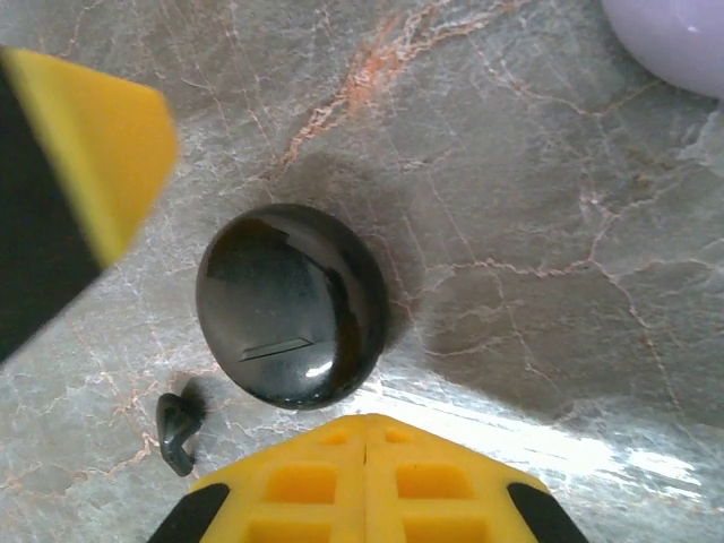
Which of the black earbud at (175, 430) and pixel (285, 92) is at the greater distance from the camera?
(a) the black earbud at (175, 430)
(b) pixel (285, 92)
a
Which sits in front relative to the camera, the black puck at (292, 304) or pixel (192, 191)?
(a) the black puck at (292, 304)
(b) pixel (192, 191)
a
need distance the black earbud at (175, 430) to the black puck at (292, 304)
A rough figure will do.
3 inches
